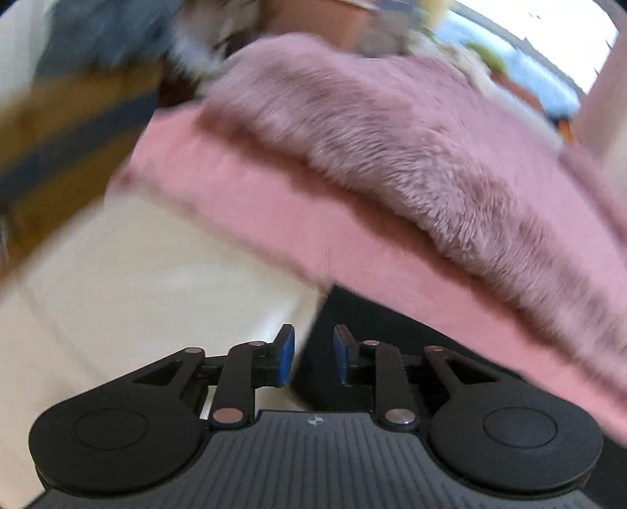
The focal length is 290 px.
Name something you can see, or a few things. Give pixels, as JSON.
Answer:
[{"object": "brown box", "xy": [59, 129]}]

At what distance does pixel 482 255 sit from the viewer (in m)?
0.27

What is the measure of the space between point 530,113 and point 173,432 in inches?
87.66

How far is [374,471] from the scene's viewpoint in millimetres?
44

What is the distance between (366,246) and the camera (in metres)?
0.28

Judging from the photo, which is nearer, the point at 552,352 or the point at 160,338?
the point at 160,338

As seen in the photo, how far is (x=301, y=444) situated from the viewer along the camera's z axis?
52 mm

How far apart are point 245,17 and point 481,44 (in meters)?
1.65

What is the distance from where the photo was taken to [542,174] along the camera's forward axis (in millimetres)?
594

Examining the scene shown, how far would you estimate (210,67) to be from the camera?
0.93 m

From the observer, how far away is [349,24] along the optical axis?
44.08 inches

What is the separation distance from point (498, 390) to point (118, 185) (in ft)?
1.17

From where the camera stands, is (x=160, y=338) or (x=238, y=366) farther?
(x=160, y=338)

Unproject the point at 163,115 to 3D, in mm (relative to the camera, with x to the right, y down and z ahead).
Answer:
(-202, -190, 309)

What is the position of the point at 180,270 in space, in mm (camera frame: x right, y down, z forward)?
(-113, 7, 222)

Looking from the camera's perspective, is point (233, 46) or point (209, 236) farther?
point (233, 46)

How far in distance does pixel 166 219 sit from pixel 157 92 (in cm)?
90.0

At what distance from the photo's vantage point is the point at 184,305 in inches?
8.08
